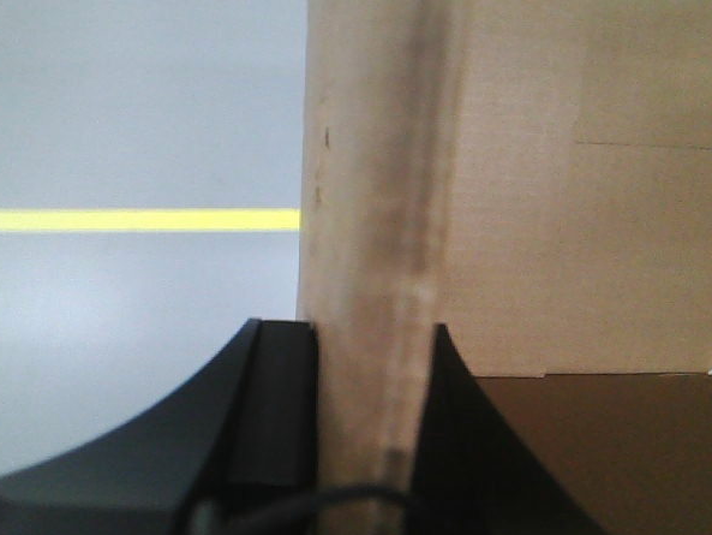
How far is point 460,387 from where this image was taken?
9.6 cm

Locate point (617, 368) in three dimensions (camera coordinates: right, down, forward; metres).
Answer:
(0.153, 0.059, 0.360)

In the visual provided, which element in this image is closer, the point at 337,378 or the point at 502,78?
the point at 337,378

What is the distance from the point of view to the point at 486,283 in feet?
1.112

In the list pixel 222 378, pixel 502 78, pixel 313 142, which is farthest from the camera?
pixel 502 78

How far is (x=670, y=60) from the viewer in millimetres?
318

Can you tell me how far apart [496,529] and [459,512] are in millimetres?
12

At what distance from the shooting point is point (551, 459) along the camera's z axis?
307 mm

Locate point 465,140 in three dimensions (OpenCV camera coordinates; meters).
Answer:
(0.059, -0.069, 0.320)

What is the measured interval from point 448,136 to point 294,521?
5.5cm

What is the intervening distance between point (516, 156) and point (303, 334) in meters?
0.228

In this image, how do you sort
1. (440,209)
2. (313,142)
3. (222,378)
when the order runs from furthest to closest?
(313,142) > (222,378) > (440,209)

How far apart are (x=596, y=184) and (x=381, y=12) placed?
265mm

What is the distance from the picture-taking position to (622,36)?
0.299 m

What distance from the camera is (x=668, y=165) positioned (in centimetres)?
33.4

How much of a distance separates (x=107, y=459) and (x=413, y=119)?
0.052 metres

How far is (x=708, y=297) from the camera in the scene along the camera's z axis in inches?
14.58

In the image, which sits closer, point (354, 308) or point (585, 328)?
point (354, 308)

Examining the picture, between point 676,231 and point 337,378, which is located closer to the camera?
point 337,378

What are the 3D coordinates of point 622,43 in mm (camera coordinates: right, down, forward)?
(133, -112, 298)

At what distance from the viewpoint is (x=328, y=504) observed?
0.082 metres

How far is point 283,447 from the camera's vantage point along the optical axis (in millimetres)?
86
